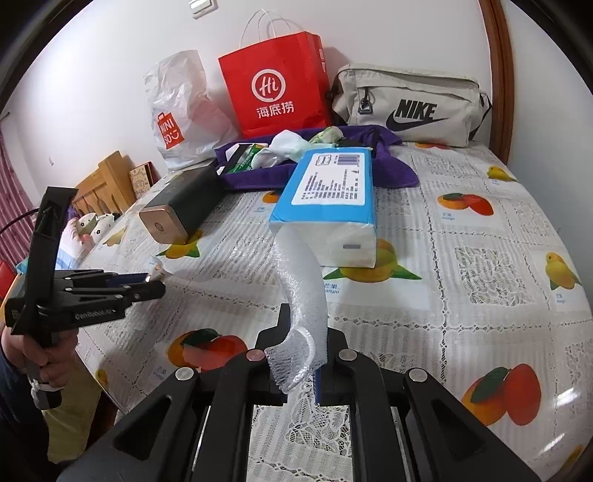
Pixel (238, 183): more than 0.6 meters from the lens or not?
no
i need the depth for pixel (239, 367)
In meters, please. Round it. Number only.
0.07
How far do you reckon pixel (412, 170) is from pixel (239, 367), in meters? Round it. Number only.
0.34
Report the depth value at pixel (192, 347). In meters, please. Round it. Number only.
0.18
